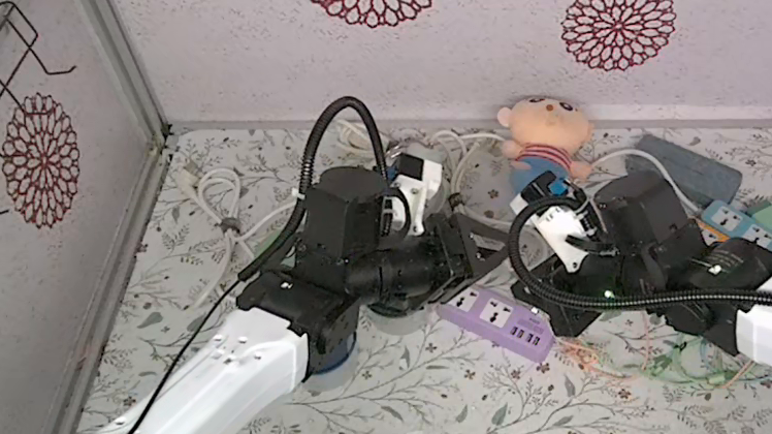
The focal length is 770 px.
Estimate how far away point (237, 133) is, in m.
1.232
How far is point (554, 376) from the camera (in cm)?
96.9
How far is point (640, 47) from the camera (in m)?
1.180
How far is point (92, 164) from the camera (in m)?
1.101
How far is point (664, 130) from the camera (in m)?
1.244
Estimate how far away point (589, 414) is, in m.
0.935
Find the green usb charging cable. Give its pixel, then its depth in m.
(663, 369), 0.965 m
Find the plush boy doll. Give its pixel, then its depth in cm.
(552, 128), 112.6 cm
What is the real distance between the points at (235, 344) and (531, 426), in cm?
47.0
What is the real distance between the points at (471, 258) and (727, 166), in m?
0.599
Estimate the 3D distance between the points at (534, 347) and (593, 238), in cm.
28.9
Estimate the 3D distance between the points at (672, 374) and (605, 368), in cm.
8.3
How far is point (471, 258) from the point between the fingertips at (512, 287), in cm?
10.6
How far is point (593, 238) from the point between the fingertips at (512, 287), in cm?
12.9
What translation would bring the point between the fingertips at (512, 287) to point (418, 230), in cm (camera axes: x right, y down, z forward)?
-9.1, -6.3, -7.8
